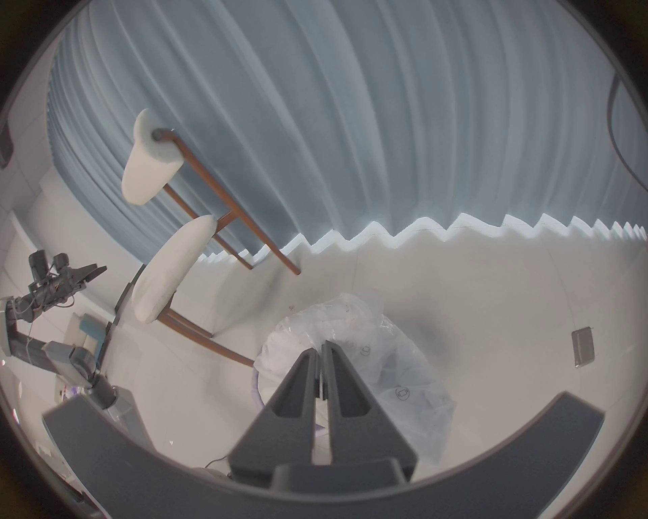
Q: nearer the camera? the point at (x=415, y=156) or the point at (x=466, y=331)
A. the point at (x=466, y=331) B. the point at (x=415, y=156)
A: A.
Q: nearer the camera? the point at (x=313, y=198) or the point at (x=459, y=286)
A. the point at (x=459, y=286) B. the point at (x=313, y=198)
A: A.
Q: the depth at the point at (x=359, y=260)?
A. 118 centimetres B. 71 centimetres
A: B.
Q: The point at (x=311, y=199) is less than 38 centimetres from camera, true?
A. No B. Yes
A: A.
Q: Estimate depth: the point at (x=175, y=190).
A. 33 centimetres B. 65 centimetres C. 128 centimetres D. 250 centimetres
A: B.
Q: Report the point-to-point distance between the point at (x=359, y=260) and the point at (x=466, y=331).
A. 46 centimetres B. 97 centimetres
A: A.
